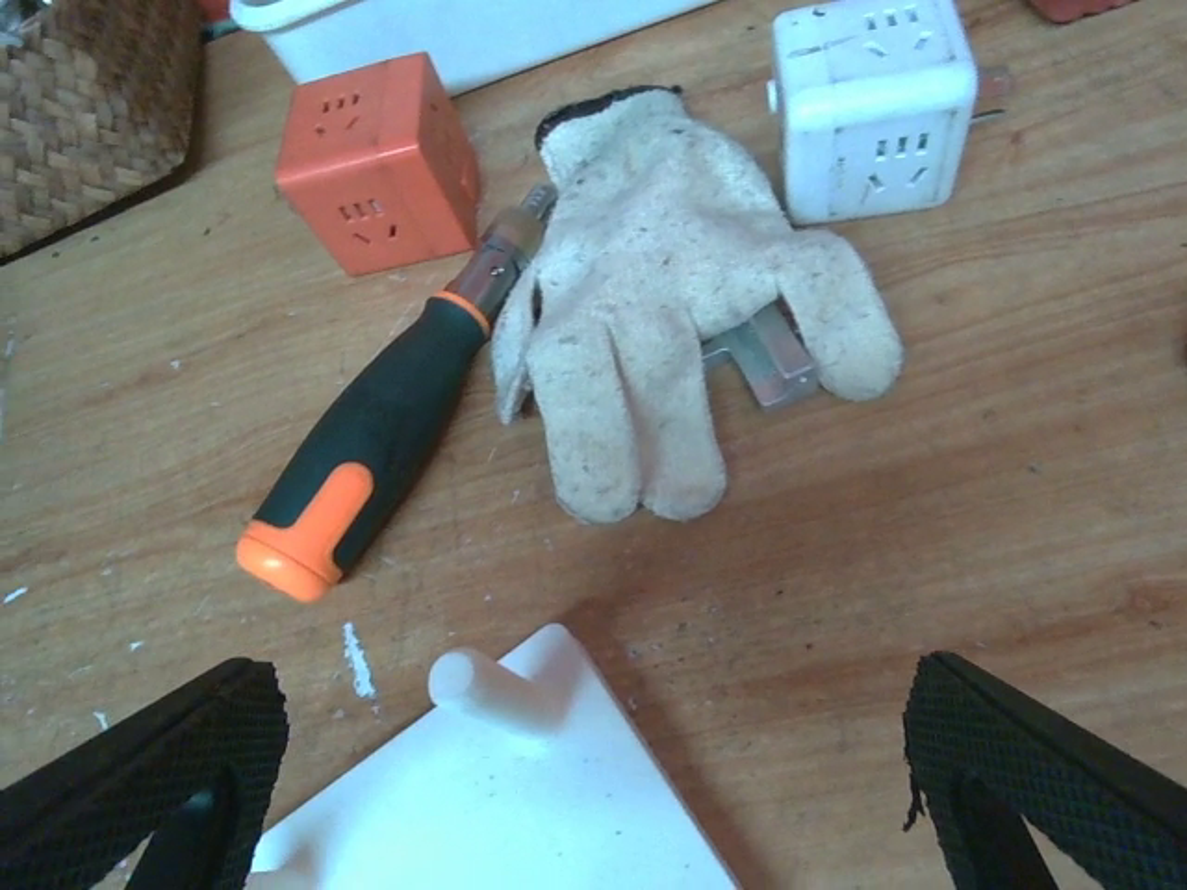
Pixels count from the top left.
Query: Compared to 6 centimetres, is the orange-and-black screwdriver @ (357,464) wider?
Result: No
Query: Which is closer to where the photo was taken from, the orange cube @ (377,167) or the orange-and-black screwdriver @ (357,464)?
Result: The orange-and-black screwdriver
